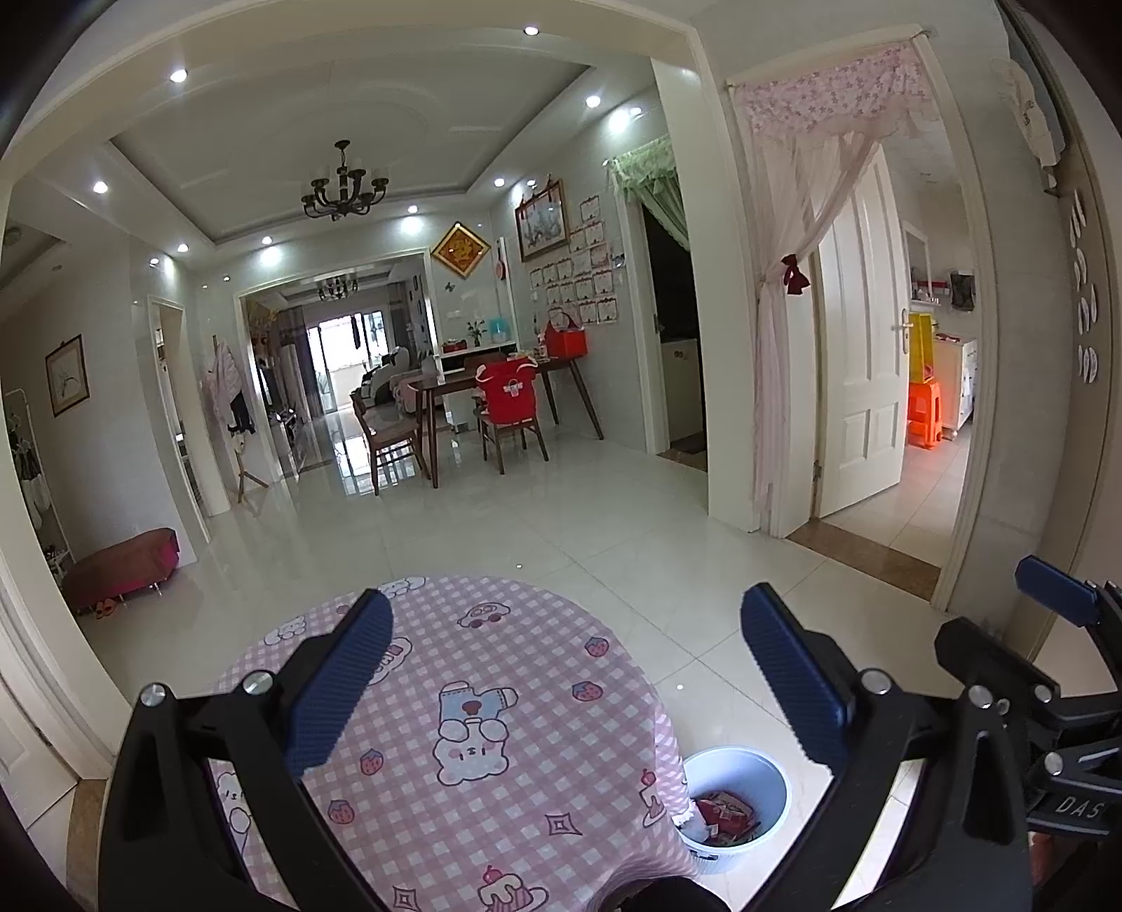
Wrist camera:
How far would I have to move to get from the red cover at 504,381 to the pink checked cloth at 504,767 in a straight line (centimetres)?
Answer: Approximately 273.9 cm
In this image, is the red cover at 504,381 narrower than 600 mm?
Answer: Yes
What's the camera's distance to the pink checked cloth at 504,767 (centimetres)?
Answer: Approximately 31.0 cm
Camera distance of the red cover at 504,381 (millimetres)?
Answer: Approximately 2884 mm
